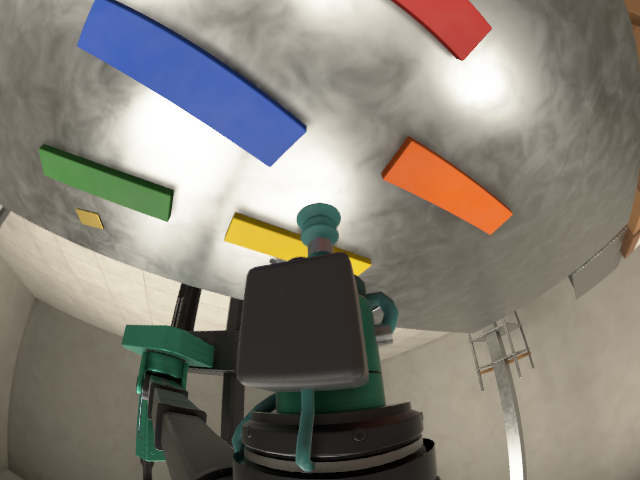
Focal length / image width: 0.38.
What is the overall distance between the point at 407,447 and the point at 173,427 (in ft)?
0.89

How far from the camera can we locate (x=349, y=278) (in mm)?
62

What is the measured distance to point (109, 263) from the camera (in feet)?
5.93

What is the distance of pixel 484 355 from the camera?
3213 millimetres

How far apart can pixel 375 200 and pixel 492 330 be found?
287.1 centimetres

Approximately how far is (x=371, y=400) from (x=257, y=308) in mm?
46

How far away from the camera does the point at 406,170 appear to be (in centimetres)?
26.2

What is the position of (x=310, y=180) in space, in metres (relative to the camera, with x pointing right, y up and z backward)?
(-0.011, 0.072, -0.286)

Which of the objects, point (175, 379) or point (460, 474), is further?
point (460, 474)

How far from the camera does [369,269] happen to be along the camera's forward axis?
0.44 meters

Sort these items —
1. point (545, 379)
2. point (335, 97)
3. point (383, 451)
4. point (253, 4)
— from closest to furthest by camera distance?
point (383, 451) < point (253, 4) < point (335, 97) < point (545, 379)

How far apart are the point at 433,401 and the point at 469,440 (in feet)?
3.81

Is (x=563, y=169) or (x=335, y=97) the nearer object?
(x=335, y=97)

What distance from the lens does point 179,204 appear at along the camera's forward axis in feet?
0.97

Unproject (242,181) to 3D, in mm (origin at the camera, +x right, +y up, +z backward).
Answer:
(-94, 71, -279)

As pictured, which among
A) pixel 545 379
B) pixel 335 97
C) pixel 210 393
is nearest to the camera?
pixel 335 97

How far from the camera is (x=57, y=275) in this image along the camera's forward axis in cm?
200.7

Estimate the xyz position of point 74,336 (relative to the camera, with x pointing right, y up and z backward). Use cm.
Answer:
(-565.6, -222.3, -318.2)

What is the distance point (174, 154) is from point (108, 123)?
0.339 ft

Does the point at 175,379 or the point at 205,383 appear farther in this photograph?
the point at 205,383

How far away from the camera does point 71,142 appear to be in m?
0.19

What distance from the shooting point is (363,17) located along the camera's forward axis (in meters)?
0.14

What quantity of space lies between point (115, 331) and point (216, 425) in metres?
3.11
